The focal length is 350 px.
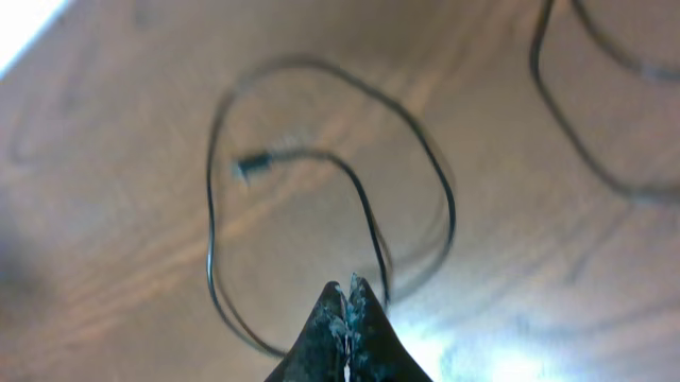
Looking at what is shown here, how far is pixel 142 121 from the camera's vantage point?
0.37 m

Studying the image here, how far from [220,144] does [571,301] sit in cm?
33.3

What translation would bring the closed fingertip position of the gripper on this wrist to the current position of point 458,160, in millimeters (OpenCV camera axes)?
(100, -59, 188)

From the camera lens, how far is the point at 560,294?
0.866 ft

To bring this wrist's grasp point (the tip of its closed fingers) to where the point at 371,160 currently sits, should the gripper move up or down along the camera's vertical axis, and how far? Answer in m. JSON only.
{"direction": "up", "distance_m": 0.060}

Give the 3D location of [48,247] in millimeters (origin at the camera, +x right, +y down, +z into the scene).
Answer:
(-344, 69, 406)

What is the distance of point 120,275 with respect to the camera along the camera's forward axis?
37.8 cm

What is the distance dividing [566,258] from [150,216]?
0.39 metres

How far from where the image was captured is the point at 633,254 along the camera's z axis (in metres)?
0.25

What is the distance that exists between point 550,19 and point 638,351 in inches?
10.14

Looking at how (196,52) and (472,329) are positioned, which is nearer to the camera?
(472,329)

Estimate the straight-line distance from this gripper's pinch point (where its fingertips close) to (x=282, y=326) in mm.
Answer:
256

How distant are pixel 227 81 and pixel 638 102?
0.34m

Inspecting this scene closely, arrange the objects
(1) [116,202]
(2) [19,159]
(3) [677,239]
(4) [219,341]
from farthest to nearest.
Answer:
1. (2) [19,159]
2. (1) [116,202]
3. (4) [219,341]
4. (3) [677,239]

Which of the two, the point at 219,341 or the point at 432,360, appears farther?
the point at 219,341

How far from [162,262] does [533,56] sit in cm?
39.6

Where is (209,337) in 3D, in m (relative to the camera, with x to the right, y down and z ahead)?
(-0.129, 0.151, 0.348)

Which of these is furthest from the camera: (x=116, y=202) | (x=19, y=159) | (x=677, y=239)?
(x=19, y=159)

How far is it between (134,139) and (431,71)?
314 millimetres

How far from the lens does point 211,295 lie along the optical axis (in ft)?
1.14

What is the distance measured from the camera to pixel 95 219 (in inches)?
15.23

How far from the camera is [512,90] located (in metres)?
0.27

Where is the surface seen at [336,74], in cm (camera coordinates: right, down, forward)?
(-0.1, -10.3, 31.0)

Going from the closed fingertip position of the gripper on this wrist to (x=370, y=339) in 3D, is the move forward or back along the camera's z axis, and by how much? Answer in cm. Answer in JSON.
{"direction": "back", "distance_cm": 2.9}

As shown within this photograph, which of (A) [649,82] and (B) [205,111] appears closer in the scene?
(A) [649,82]

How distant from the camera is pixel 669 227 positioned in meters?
0.24

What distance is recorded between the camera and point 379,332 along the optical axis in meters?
0.07
